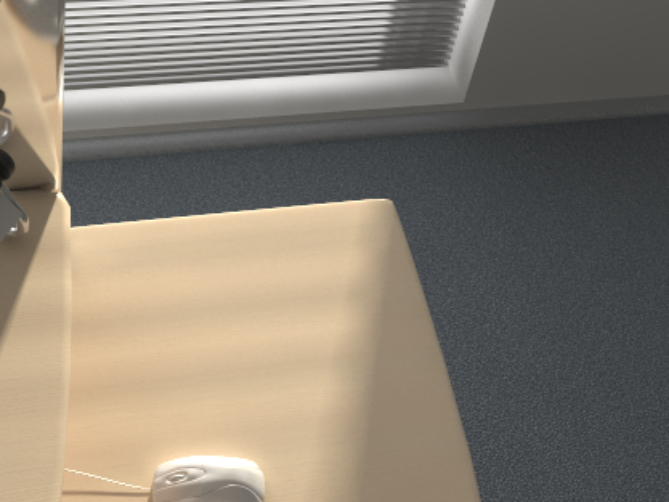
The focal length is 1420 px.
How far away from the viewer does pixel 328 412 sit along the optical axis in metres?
1.57

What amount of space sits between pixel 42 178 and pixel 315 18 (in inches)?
50.7

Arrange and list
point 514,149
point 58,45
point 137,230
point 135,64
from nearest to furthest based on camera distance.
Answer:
point 58,45 < point 137,230 < point 135,64 < point 514,149

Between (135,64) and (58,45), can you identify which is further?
(135,64)

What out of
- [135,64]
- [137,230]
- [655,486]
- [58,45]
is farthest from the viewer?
[135,64]

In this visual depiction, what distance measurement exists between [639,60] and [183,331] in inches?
63.9

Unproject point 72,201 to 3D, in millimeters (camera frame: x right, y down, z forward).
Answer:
(-481, -93, 2652)

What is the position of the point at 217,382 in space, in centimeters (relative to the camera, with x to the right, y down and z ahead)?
(-13, 14, 158)

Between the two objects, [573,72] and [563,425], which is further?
[573,72]

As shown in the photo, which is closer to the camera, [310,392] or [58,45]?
[58,45]

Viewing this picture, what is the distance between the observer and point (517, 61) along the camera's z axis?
9.33ft

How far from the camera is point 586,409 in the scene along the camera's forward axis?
2.53 metres

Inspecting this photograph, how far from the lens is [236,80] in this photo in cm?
284

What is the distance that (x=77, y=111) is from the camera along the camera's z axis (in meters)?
2.72

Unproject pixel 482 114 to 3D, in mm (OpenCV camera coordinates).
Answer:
(306, -283, 2926)

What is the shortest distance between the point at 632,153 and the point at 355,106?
603mm

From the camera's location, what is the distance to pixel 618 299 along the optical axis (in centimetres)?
270

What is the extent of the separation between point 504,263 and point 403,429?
118cm

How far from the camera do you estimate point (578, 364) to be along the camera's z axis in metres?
2.59

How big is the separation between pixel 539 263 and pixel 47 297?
1474 mm

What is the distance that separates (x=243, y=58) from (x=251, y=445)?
1.35 m

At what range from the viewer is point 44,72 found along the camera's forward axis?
138 centimetres

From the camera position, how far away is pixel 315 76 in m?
2.88
